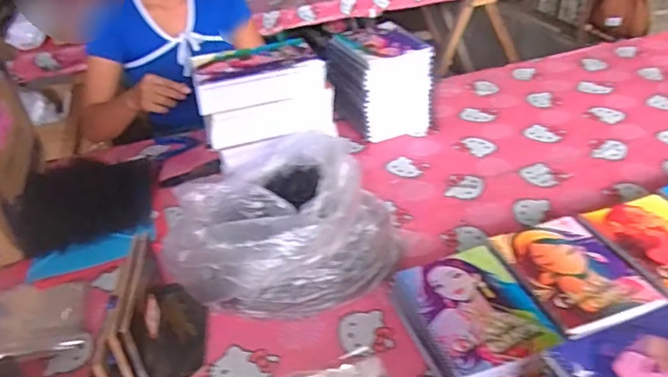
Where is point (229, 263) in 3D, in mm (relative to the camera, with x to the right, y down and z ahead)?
(-140, 101, 735)

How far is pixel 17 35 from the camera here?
7.040 ft

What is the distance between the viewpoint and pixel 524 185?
1.054 meters

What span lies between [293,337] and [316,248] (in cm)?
16.5

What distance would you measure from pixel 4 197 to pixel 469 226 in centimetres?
82.0

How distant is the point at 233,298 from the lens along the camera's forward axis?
0.754 metres

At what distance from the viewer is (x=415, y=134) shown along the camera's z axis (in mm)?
1274

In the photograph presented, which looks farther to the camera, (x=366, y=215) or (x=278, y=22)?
(x=278, y=22)

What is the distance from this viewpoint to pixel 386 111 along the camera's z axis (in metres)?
1.226

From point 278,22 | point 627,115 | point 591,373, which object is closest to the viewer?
point 591,373

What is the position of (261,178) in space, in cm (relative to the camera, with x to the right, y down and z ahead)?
(-12.0, -1.6, 91.0)

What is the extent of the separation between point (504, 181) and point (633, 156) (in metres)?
0.287

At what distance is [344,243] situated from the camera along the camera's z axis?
0.757 metres

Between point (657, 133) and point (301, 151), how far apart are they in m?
0.815

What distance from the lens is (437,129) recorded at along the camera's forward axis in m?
1.274

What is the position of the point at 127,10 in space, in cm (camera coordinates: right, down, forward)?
(-50.7, -43.8, 135.6)

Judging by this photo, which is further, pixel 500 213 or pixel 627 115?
pixel 627 115

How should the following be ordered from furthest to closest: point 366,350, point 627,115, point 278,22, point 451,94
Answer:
point 278,22 > point 451,94 > point 627,115 > point 366,350

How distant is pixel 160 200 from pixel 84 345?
1.229 ft

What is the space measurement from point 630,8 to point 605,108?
1423 mm

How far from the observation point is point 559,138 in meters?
1.206

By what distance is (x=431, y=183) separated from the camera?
1.083m

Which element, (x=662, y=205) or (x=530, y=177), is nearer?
(x=662, y=205)
